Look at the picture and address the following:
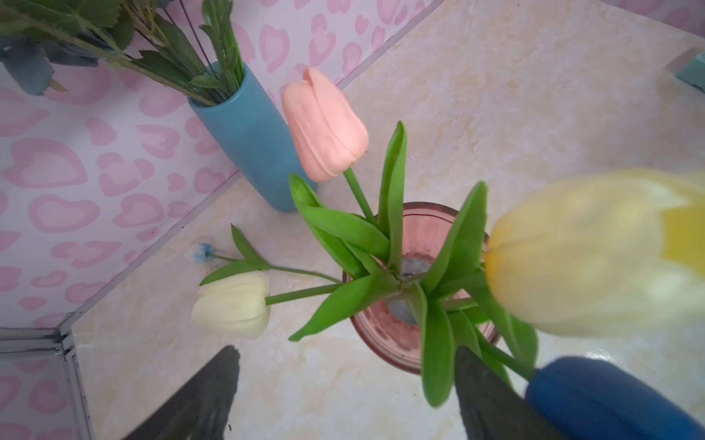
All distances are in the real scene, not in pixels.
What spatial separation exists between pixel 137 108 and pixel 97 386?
0.419 meters

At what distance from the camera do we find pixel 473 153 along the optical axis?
40.7 centimetres

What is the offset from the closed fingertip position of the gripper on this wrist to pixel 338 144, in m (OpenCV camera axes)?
(-0.001, -0.081, 0.011)

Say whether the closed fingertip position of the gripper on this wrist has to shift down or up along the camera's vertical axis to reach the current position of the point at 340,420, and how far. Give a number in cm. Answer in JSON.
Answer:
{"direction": "down", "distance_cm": 19.2}

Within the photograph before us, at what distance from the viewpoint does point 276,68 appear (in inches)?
17.12

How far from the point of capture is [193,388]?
72mm

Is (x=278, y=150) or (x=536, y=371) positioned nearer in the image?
(x=536, y=371)

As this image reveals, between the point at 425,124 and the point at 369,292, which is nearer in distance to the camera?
the point at 369,292

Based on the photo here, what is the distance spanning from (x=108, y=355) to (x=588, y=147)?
2.730 feet

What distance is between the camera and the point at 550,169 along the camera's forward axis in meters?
0.373

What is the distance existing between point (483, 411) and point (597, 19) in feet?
2.251

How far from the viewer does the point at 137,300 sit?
0.440 meters

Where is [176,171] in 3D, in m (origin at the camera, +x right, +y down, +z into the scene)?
(-0.294, -0.080, 0.435)

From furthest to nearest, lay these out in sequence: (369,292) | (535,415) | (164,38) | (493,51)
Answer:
(493,51) → (164,38) → (369,292) → (535,415)

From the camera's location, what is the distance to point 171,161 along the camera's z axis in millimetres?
418

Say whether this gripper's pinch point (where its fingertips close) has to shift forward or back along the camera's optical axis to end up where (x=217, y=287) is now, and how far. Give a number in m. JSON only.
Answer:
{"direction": "forward", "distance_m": 0.045}

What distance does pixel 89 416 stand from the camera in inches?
15.58

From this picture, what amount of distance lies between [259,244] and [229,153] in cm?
17.1

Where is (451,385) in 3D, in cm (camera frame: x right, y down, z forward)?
(4.6, 6.6, 10.4)

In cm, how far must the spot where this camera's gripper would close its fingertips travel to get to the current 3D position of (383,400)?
28.2

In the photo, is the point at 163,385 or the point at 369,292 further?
the point at 163,385

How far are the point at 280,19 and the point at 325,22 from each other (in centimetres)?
9.1

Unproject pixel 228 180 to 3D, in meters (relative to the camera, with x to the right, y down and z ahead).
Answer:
(-0.239, -0.077, 0.514)

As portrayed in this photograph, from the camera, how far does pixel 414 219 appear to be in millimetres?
177

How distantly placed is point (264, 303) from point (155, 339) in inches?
15.59

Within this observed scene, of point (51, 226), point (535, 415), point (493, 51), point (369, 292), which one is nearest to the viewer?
point (535, 415)

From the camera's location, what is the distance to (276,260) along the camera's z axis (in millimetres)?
413
